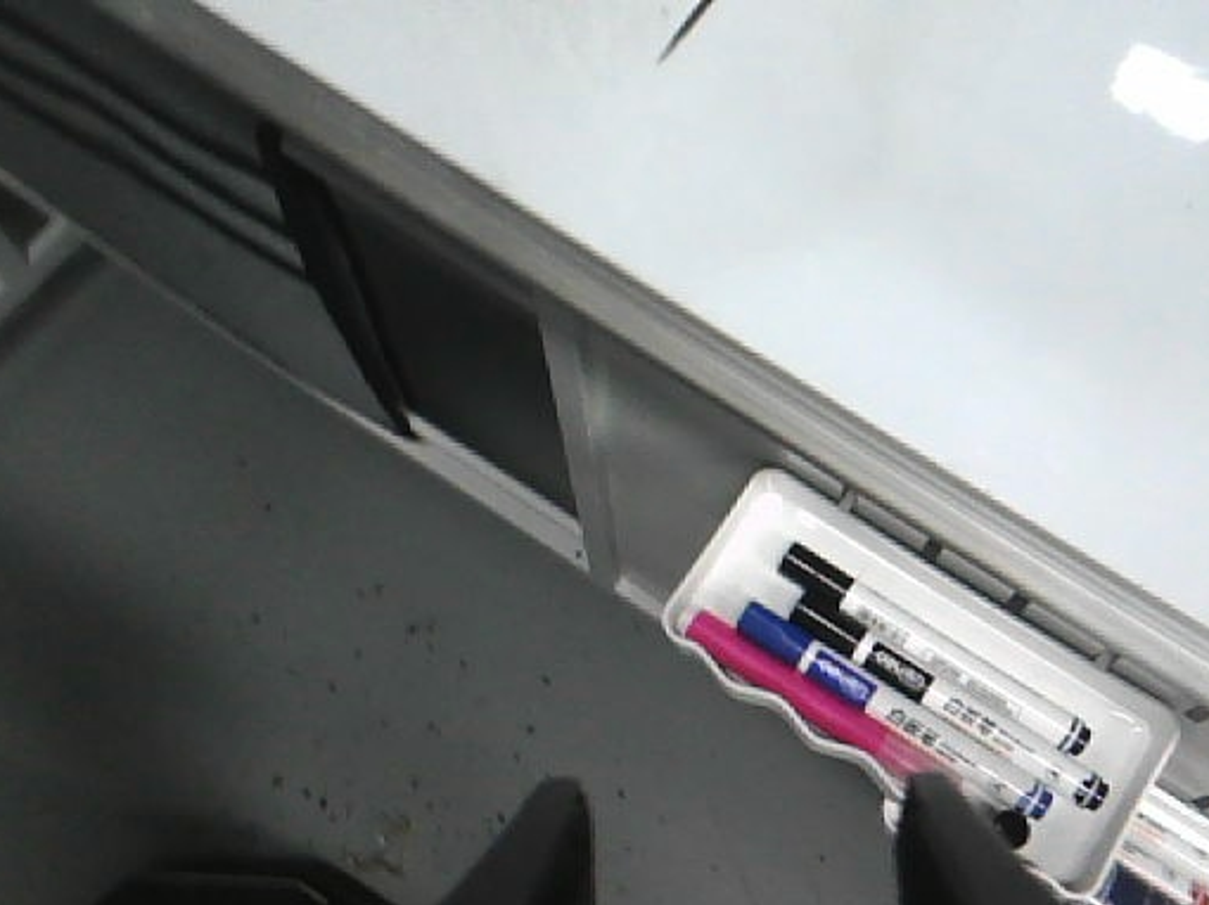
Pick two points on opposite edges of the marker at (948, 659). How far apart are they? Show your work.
Physical size ≈ 14.4 cm
Endpoints: (785, 557), (1084, 745)
Size in the image = √((1084 - 785)² + (745 - 557)²) = 353 px
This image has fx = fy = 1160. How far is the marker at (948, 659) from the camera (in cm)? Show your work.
Depth = focal length × physical size / size in the image = 1160 × 14.4 / 353 = 47.3 cm
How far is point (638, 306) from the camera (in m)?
0.353
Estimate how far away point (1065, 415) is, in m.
0.317
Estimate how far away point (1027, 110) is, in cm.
29.1
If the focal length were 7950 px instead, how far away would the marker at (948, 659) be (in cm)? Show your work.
Depth = focal length × physical size / size in the image = 7950 × 14.4 / 353 = 324.3 cm
